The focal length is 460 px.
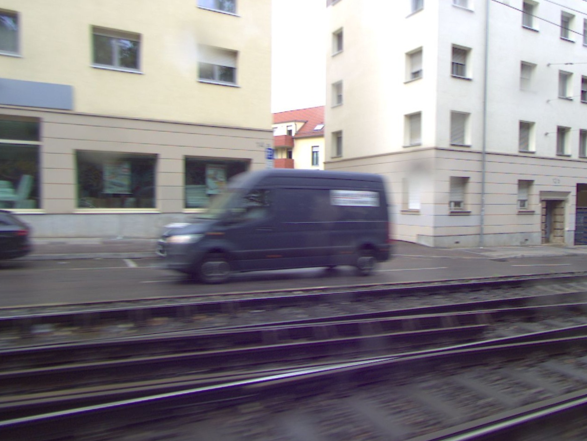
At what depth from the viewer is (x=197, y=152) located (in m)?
19.0

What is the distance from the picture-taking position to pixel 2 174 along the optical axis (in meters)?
38.7

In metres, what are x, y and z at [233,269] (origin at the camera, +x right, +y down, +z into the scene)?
(-1.29, 1.04, 10.27)

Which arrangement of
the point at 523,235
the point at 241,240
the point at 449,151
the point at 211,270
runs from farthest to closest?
the point at 523,235 → the point at 449,151 → the point at 211,270 → the point at 241,240

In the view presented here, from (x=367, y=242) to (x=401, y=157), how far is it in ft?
37.7

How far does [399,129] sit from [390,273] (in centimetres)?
1250

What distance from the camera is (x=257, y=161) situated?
19.7m

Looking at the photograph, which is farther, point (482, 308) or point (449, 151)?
point (449, 151)

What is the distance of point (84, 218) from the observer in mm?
17071

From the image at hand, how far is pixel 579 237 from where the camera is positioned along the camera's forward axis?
25765mm

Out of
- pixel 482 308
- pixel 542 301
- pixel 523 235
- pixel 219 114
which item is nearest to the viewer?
pixel 482 308

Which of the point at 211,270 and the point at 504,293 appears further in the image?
the point at 211,270

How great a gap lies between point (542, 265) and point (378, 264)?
236 inches

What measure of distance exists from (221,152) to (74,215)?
229 inches

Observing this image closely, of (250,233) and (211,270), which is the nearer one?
(250,233)

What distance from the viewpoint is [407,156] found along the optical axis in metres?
21.7

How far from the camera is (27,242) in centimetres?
1225

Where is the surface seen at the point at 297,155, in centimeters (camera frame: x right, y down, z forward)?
(60, -776, 5695)

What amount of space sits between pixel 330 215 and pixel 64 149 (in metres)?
10.5

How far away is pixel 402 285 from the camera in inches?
338

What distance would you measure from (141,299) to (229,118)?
1296 centimetres

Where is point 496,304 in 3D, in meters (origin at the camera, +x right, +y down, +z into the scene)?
(3.43, 1.35, 7.46)

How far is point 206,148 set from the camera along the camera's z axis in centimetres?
1877
